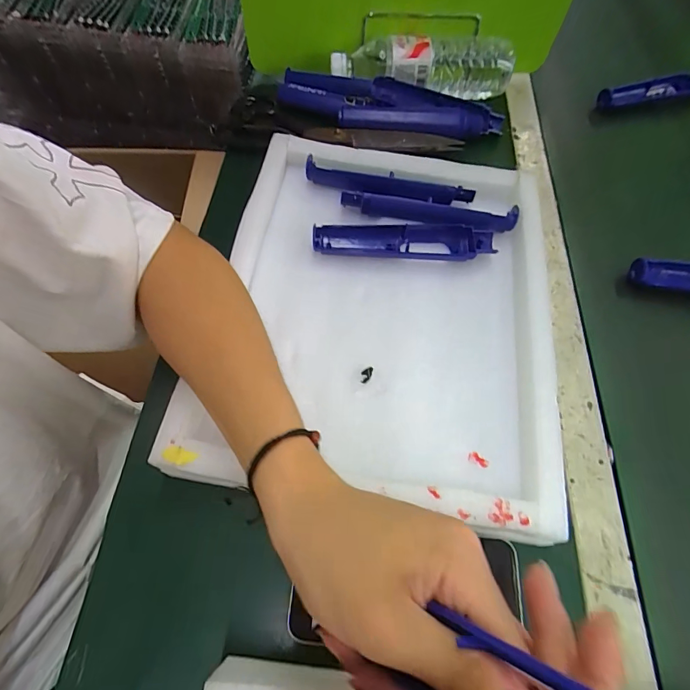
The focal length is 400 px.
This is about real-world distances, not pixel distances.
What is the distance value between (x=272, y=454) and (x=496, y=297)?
24.6 centimetres

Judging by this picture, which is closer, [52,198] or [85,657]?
[52,198]

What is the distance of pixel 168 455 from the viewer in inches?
10.70

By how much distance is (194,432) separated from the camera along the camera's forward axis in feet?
0.928

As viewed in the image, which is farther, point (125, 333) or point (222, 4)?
point (222, 4)

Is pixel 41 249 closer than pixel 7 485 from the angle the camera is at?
Yes

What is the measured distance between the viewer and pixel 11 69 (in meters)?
0.776

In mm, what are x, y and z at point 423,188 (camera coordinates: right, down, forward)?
(78, -155, 395)

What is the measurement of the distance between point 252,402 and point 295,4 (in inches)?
22.39

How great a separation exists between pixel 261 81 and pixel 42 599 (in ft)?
2.125

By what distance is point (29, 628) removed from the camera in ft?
1.201

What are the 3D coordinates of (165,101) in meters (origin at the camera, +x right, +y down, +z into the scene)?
(-0.356, -0.483, 0.788)

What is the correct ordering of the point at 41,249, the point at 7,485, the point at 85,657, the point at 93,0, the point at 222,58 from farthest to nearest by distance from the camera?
the point at 93,0 > the point at 222,58 > the point at 7,485 > the point at 85,657 > the point at 41,249

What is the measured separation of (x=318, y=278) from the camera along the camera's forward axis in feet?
1.231

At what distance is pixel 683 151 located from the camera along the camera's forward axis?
577 millimetres

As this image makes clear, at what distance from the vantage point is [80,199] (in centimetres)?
25.1

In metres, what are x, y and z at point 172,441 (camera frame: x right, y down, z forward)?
(-0.120, 0.067, 0.277)

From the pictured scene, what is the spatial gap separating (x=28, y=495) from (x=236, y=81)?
75.4 cm

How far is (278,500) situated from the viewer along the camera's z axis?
19.8 centimetres

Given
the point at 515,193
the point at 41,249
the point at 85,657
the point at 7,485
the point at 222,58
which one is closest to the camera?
the point at 41,249

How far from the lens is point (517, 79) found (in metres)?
0.553

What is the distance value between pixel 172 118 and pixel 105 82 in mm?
129

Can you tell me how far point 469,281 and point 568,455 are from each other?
17.3cm
